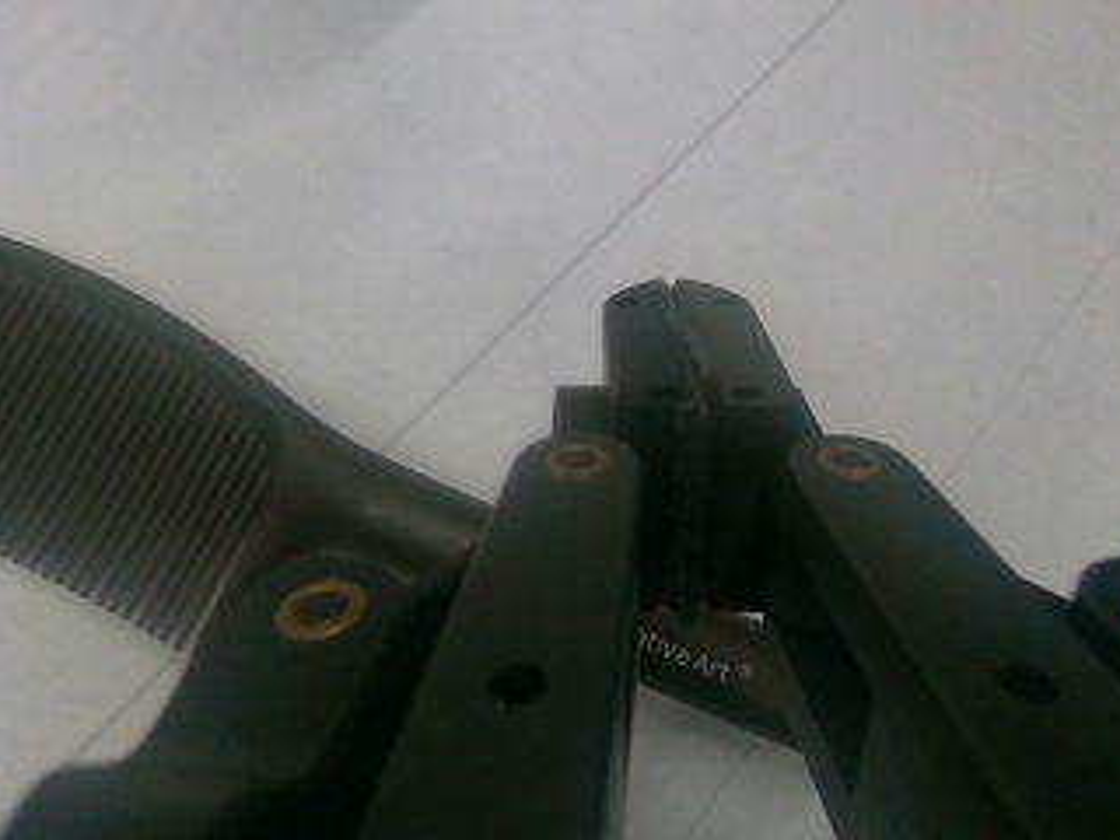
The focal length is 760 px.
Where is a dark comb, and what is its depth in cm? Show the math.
Location: (92, 446)
Edge pixels: (71, 590), (198, 337)
Size in the image = √((198 − 71)² + (590 − 337)²) = 283 px
True size ≈ 5.0 cm
Distance = focal length × true size ÷ size in the image = 760 × 5.0 ÷ 283 = 13.4 cm
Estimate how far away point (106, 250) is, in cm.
14.8
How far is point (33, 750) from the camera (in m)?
0.129
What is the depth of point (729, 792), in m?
0.143
